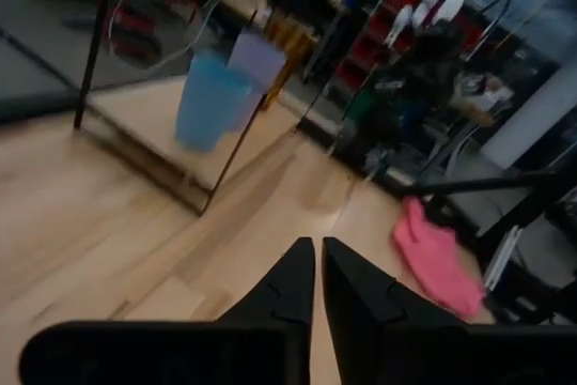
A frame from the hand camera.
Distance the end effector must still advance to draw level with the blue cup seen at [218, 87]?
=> Roughly 31.7 cm.
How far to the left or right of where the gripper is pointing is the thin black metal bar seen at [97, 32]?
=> I'd say 22.3 cm left.
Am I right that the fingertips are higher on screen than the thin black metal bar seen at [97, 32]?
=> No.
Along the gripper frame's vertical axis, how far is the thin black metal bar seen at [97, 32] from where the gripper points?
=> Moving 9.6 cm up aligns it.
